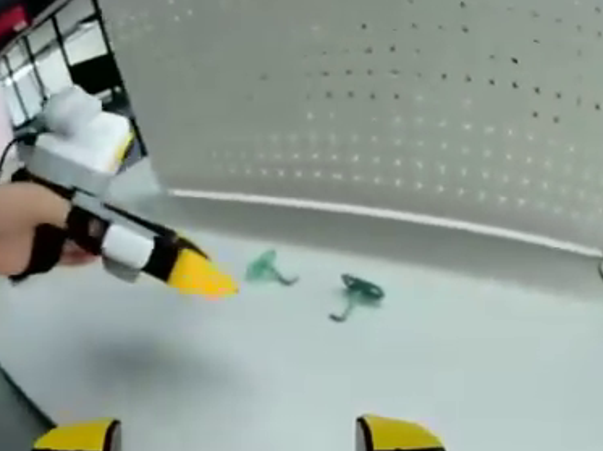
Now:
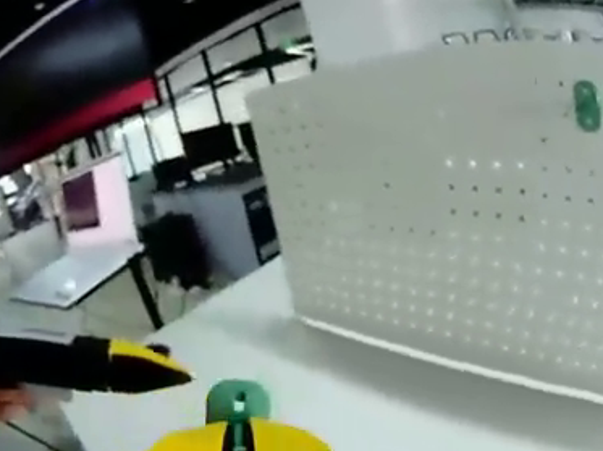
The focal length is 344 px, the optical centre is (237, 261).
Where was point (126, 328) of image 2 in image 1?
hidden
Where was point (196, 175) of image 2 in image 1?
hidden
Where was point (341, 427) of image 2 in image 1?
hidden
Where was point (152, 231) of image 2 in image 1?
hidden
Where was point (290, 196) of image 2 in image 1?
[151, 75]
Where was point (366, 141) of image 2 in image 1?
[211, 9]
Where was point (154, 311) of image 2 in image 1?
hidden
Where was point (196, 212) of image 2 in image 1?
hidden
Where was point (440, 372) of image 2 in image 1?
[316, 216]
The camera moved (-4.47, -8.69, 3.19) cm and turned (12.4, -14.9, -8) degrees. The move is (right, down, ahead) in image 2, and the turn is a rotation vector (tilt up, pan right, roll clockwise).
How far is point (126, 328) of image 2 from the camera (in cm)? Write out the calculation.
Match in image 1: hidden, so can't triangulate
Depth: about 243.1 cm
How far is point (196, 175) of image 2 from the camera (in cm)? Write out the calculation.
Match in image 1: hidden, so can't triangulate
Depth: about 307.8 cm
